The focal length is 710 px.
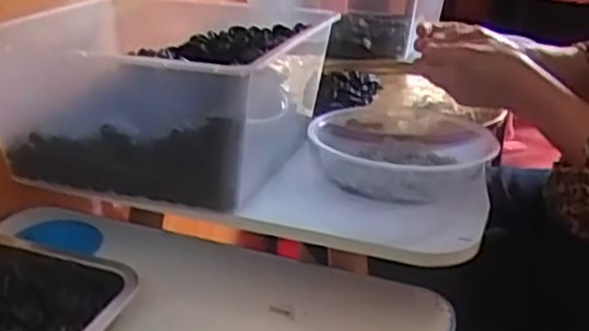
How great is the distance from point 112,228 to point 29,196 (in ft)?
0.311

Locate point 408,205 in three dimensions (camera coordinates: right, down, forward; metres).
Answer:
(0.107, 0.038, 0.669)

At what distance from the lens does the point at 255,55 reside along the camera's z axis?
2.380 ft

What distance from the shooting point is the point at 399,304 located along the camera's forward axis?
64.0 cm

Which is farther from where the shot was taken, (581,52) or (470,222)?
(581,52)

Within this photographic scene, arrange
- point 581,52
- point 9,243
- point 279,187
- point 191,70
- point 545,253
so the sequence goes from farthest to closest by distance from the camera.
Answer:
point 581,52, point 545,253, point 279,187, point 9,243, point 191,70

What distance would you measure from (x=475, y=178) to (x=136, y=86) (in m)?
0.340

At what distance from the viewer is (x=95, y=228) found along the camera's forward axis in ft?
2.441

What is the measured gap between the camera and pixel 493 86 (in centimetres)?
79.2

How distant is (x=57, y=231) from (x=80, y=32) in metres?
0.245

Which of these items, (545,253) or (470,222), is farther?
(545,253)

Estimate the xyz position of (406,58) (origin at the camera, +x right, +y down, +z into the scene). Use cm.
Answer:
(17.3, -16.4, 109.7)

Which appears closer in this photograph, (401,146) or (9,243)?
(9,243)

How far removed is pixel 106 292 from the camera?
581 mm

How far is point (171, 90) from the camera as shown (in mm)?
575

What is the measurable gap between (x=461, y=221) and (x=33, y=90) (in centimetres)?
40.3

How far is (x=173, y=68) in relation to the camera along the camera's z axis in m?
0.568

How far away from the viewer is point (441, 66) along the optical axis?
82.0 cm

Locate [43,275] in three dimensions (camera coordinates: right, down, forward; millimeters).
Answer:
(-207, 91, 580)

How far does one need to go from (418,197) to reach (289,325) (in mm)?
172

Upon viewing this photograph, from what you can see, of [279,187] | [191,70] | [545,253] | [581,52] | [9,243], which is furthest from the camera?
[581,52]

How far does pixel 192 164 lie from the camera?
2.016ft

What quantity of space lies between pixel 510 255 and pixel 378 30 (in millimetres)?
429
